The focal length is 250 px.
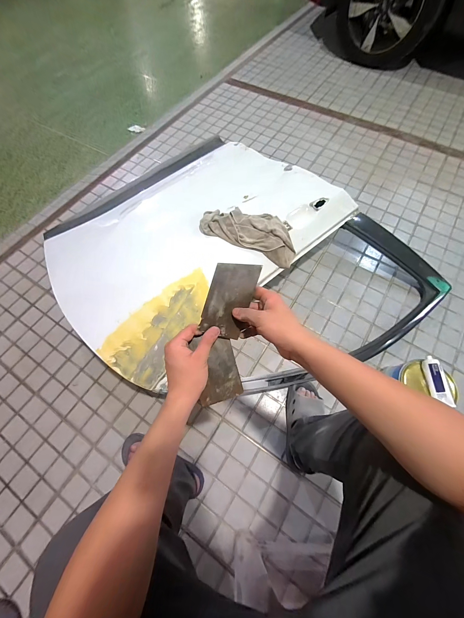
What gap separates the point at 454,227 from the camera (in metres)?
1.31

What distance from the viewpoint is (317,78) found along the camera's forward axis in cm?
201.4

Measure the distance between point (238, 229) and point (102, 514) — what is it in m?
0.86

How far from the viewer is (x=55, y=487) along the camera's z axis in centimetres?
81.0

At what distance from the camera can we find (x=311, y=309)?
1053 mm

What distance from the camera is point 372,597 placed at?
31.3cm

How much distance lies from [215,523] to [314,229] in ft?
3.54

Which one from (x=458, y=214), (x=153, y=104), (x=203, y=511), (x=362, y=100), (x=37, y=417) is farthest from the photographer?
(x=153, y=104)

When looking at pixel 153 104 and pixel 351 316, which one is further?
pixel 153 104

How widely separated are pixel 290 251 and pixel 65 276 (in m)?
0.83

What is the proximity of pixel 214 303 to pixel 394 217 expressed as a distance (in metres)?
1.36

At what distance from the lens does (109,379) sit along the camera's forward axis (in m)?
0.95

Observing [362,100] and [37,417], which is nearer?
[37,417]

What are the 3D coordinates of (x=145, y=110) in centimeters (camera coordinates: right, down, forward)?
(-73.6, -168.7, 209.4)

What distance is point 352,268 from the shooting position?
3.820ft

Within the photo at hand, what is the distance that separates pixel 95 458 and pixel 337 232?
1.41 meters

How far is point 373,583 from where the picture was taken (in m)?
0.32

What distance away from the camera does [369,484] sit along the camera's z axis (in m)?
0.36

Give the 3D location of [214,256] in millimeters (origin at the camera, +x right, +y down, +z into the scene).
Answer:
(-66, -199, 941)

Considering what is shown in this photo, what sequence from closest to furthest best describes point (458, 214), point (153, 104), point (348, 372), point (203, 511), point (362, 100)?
point (348, 372) → point (203, 511) → point (458, 214) → point (362, 100) → point (153, 104)

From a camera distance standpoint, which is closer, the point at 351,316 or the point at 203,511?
the point at 203,511

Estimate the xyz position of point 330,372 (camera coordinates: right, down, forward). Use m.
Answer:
(0.139, 0.089, 0.346)

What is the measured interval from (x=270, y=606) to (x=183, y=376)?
0.56 metres
